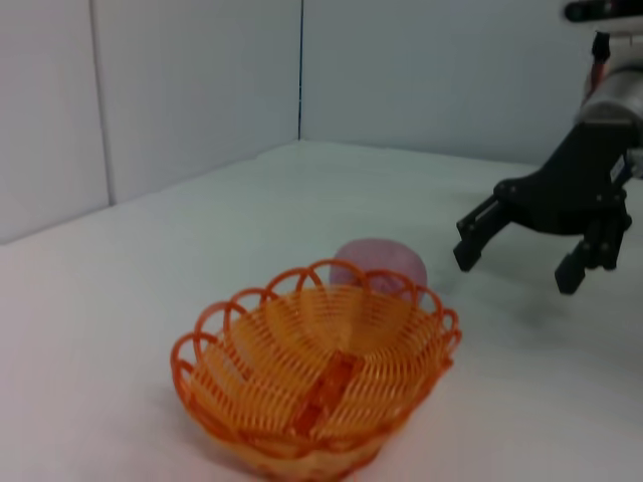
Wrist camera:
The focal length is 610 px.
Of the surface at 441,360 and the surface at 144,45, the camera is closer to the surface at 441,360.
In this image, the depth of the surface at 305,255 is roughly 487mm.
The surface at 264,389 is at a depth of 313mm.
